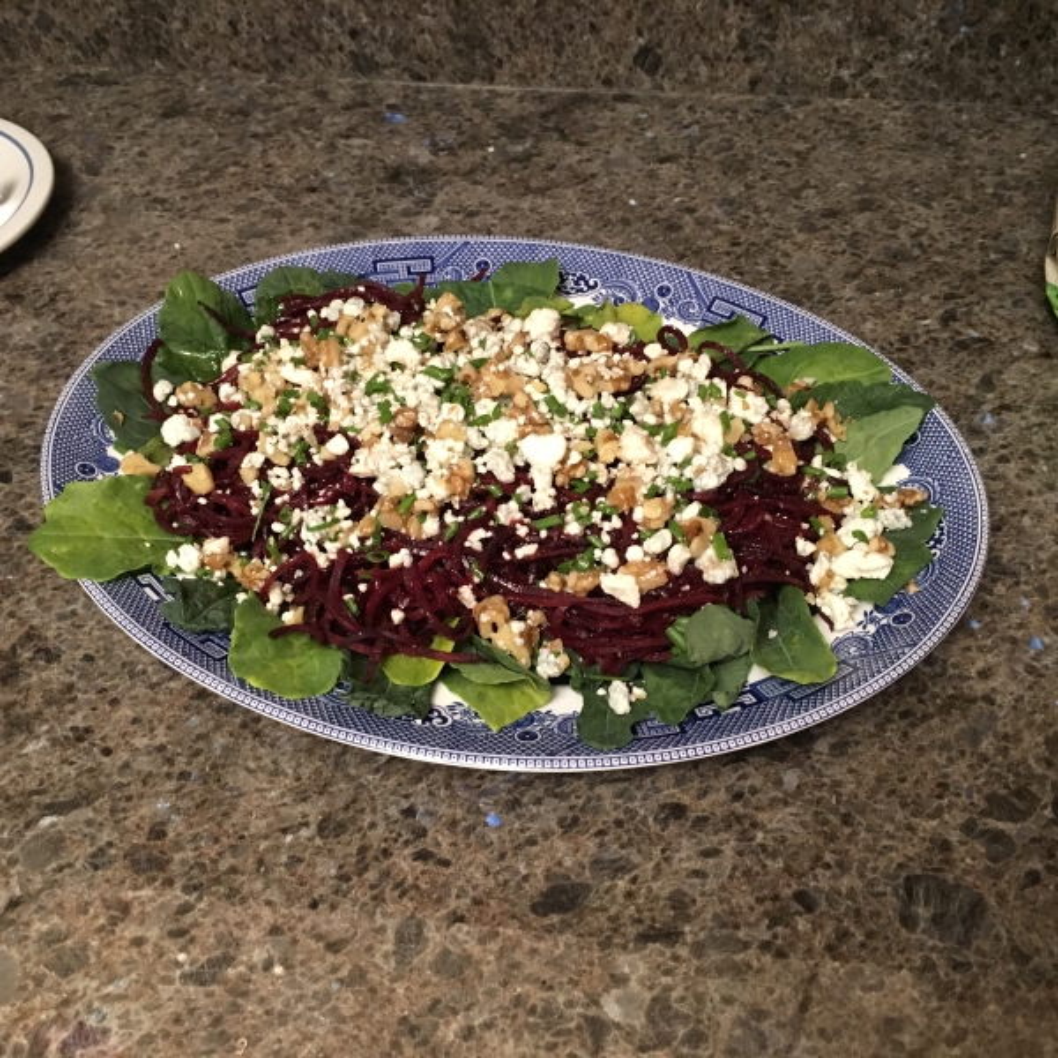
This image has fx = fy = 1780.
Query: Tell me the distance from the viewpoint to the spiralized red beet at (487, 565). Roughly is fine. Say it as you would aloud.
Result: Six hundred ninety-four millimetres
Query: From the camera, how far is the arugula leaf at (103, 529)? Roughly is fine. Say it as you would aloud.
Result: Seven hundred millimetres
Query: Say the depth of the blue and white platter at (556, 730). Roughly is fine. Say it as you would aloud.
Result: Six hundred sixty millimetres
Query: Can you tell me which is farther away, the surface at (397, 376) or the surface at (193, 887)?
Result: The surface at (397, 376)
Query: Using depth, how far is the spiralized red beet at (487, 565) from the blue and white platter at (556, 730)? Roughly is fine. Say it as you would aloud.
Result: Seventy-four millimetres
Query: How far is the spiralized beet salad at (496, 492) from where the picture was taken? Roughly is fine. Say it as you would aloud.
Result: Seven hundred seven millimetres
